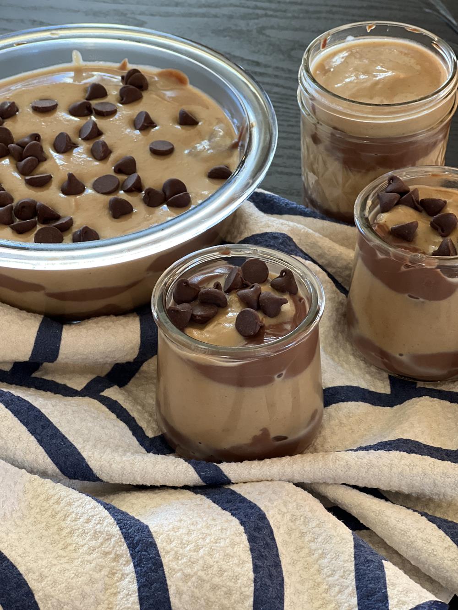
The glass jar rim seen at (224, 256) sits 53.8 centimetres from the camera.
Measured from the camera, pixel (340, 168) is 60.8 centimetres away.
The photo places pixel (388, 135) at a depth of 58.8 centimetres.
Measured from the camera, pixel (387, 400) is 55.6 centimetres away.
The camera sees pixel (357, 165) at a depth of 60.2 centimetres.
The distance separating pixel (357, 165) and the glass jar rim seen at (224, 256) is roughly 10.1 centimetres.
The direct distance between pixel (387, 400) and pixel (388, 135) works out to 12.4 centimetres.
